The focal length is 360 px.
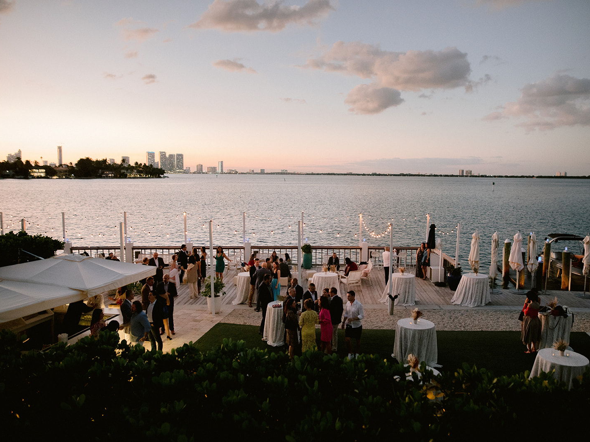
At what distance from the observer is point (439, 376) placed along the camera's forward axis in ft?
11.2

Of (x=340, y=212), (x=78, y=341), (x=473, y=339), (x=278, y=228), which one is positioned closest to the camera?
(x=78, y=341)

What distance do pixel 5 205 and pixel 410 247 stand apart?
78449mm

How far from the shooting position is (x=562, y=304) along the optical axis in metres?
12.5

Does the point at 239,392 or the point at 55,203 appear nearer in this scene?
the point at 239,392

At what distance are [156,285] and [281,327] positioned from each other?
3.43 metres

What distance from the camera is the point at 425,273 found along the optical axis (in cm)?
1561

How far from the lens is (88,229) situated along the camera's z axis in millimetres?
44710

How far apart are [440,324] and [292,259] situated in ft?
46.2

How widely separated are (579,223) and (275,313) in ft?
199

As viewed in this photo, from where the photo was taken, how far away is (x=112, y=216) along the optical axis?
5651 centimetres

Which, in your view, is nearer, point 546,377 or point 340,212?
point 546,377

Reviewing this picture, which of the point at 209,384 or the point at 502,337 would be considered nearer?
the point at 209,384

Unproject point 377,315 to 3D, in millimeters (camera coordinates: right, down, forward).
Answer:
(2616, 3013, 11314)

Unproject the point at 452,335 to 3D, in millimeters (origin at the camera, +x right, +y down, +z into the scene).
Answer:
(4289, 3109, 9576)

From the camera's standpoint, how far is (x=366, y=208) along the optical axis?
72.9 meters

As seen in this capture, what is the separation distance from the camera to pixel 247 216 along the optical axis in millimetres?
58709

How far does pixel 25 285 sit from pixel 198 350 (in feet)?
18.6

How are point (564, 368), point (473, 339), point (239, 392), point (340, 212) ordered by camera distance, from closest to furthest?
point (239, 392), point (564, 368), point (473, 339), point (340, 212)

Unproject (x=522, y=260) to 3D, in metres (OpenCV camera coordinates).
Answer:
(8.72, 1.53, 13.42)

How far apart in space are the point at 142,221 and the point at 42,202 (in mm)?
36712

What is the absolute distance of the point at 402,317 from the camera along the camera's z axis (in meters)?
11.1

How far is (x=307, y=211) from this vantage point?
68084 millimetres
